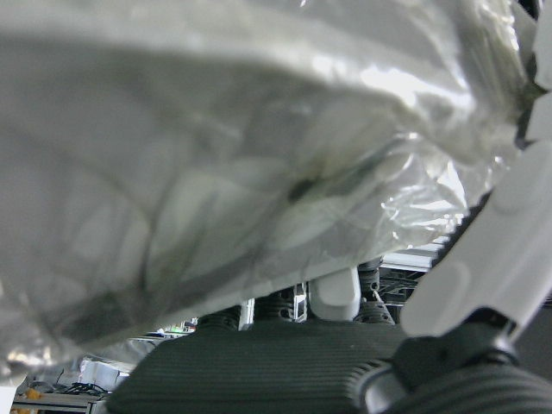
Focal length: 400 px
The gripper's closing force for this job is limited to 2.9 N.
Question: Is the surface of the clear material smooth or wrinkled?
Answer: Wrinkled

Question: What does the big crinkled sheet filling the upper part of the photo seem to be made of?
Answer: Clear plastic

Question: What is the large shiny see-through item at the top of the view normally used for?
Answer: Holding or wrapping items

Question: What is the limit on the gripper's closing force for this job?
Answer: The closing force is limited to 2.9 N.

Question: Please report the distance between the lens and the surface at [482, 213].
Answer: 5 in

